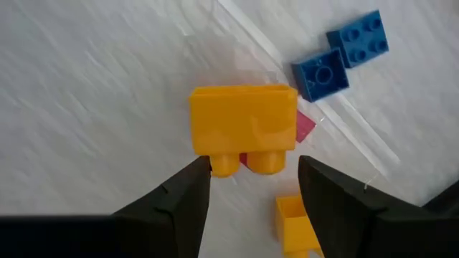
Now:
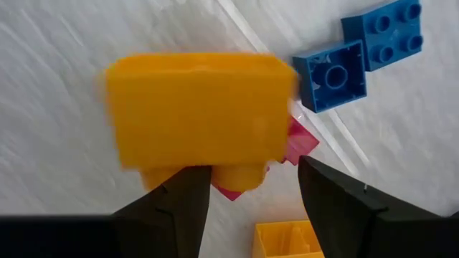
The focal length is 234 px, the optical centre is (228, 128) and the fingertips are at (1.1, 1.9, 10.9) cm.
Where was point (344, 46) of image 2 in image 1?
[327, 52]
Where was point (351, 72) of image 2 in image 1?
[334, 70]
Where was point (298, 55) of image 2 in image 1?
[295, 62]
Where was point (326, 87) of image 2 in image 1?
[317, 83]
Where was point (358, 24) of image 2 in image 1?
[337, 36]
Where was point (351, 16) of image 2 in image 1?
[332, 31]
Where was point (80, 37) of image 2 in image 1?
[141, 64]
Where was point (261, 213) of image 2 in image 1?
[280, 188]
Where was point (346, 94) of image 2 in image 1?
[333, 87]
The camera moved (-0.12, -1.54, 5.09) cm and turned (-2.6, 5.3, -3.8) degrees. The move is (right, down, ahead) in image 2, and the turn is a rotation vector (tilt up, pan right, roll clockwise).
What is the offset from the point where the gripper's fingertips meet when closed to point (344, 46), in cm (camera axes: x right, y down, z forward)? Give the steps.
In image 1: (327, 52)
Lens distortion: small
Without the rotation = (327, 52) rotated by (2.6, -5.3, 3.8) degrees = (309, 49)
Parallax in x = 309 - 344 = -35 px
Pixels from centre = 309 - 228 = 81 px
Depth = (focal length × move right - pixels from centre × move ahead) / parallax = (234 × (-0.12) - 81 × 5.09) / (-35) = (-28.08 - 412.29) / (-35) = -440.37 / (-35) = 12.6 cm
Right of the camera = (x - centre x) × depth / focal length = (344 - 228) × 12.6 / 234 = 6.2 cm
Down from the camera = (y - centre y) × depth / focal length = (46 - 128) × 12.6 / 234 = -4.4 cm
From the fingertips = (right, down, depth) - fingertips = (6.2, -4.4, 12.6) - (1.1, 1.9, 10.9) = (5.1, -6.3, 1.7) cm
Between the fingers? no
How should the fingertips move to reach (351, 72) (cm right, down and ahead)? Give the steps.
In image 1: (334, 70)
Lens distortion: small
Without the rotation = (334, 70) rotated by (2.6, -5.3, 3.8) degrees = (314, 67)
Parallax in x = 314 - 351 = -37 px
Pixels from centre = 314 - 228 = 86 px
Depth = (focal length × move right - pixels from centre × move ahead) / parallax = (234 × (-0.12) - 86 × 5.09) / (-37) = (-28.08 - 437.74) / (-37) = -465.82 / (-37) = 12.6 cm
Right of the camera = (x - centre x) × depth / focal length = (351 - 228) × 12.6 / 234 = 6.6 cm
Down from the camera = (y - centre y) × depth / focal length = (72 - 128) × 12.6 / 234 = -3.0 cm
From the fingertips = (right, down, depth) - fingertips = (6.6, -3.0, 12.6) - (1.1, 1.9, 10.9) = (5.5, -4.9, 1.7) cm
Between the fingers? no
